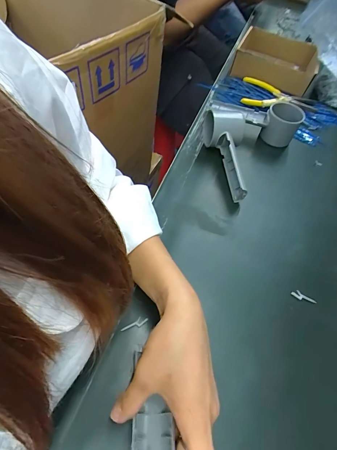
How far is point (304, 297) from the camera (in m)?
0.328
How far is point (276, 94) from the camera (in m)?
0.533
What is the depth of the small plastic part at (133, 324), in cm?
29.3
